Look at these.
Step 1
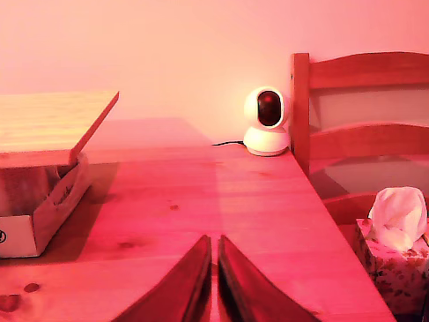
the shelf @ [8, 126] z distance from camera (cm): 45.4
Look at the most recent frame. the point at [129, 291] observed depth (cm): 39.9
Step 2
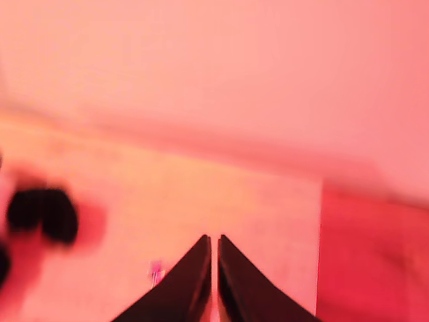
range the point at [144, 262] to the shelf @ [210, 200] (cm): 9.7
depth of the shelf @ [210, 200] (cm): 43.2
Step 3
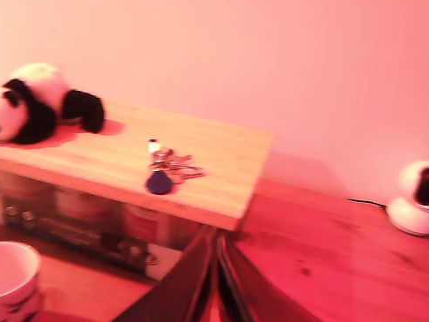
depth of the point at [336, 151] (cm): 76.8
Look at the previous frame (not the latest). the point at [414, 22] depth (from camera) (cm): 44.1
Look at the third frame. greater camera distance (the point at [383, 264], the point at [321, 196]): point at [321, 196]
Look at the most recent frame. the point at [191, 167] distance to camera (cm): 49.9
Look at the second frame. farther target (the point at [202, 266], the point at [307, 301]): point at [307, 301]
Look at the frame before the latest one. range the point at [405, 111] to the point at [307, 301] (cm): 29.9
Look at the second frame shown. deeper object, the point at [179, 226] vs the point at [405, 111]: point at [405, 111]
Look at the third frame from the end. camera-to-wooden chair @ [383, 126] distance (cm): 87.4
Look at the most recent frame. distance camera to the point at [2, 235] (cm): 55.4
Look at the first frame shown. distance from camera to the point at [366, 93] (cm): 88.5
